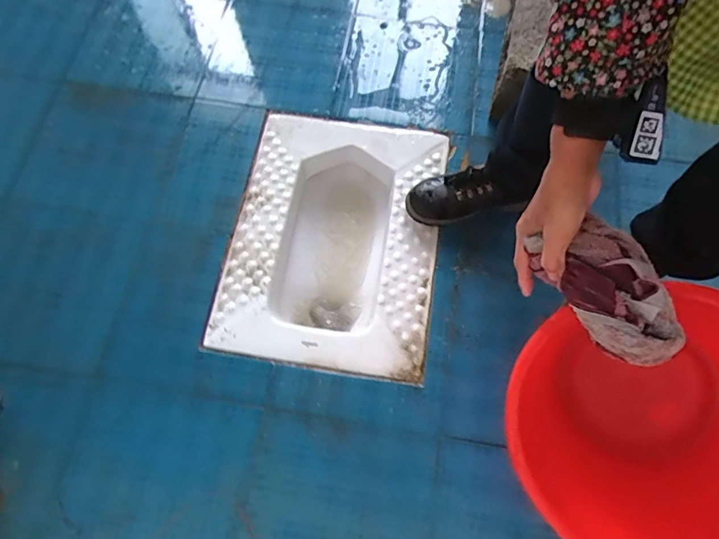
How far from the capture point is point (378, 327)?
81.4 centimetres

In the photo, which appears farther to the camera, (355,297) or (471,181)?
(355,297)

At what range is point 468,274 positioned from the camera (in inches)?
32.64

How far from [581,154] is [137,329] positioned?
2.377ft

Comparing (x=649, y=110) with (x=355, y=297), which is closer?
(x=649, y=110)

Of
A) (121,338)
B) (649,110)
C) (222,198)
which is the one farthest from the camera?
(222,198)

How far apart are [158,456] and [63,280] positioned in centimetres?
36.0

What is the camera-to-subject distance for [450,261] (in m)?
0.847

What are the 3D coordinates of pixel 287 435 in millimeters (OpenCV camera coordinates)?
(-117, 271, 753)

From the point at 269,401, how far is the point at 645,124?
652 mm

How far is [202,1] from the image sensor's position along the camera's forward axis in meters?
1.055

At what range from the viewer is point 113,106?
96.5cm

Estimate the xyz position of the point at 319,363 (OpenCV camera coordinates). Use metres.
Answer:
(-0.068, 0.162, 0.792)

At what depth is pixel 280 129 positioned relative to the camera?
956 mm

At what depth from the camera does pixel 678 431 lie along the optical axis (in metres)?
0.616

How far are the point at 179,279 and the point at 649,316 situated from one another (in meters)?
0.721

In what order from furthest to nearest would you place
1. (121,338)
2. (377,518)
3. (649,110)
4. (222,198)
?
(222,198) → (121,338) → (377,518) → (649,110)

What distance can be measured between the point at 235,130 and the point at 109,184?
0.263m

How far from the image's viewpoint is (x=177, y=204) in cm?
88.5

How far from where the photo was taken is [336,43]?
3.377 feet

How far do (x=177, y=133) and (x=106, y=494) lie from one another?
0.665 metres

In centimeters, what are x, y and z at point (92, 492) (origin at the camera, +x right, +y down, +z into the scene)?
(-41.7, 34.9, 72.6)

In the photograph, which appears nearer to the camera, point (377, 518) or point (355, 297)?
point (377, 518)
